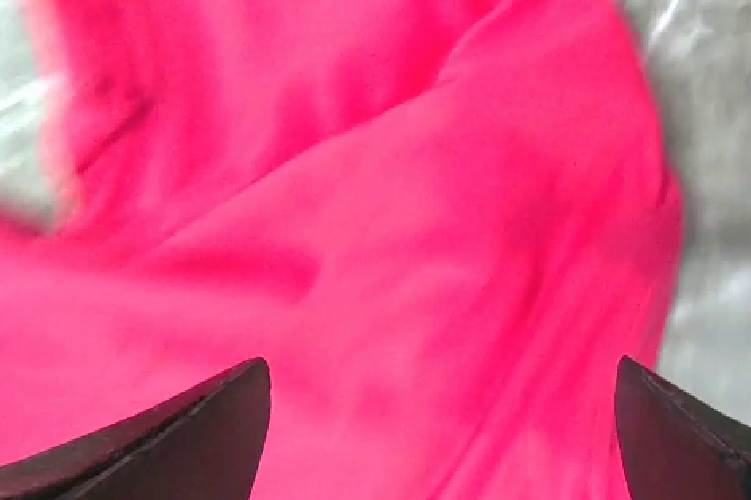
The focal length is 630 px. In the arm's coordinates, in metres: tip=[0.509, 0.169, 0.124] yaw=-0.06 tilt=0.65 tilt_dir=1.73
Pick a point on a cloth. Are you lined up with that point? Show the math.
Cloth: pixel (361, 140)
Going straight down, the gripper lands at: (489, 288)
Error right in the image ≈ -0.048 m
Error up in the image ≈ 0.054 m
Image right, in the arm's axes = (cos(yaw), sin(yaw)) = (cos(-0.06), sin(-0.06)) = (0.998, -0.060)
Image up, in the arm's axes = (-sin(yaw), cos(yaw)) = (0.060, 0.998)
Move = error right · image right + error up · image up = -0.048 · (0.998, -0.060) + 0.054 · (0.060, 0.998) = (-0.045, 0.057) m
Goal = tip + move = (0.509, 0.169) + (-0.045, 0.057) = (0.464, 0.226) m
Distance to move = √((-0.045)² + 0.057²) = 0.073 m
Lined up (within 0.02 m)? 0.073 ≥ 0.02, so no
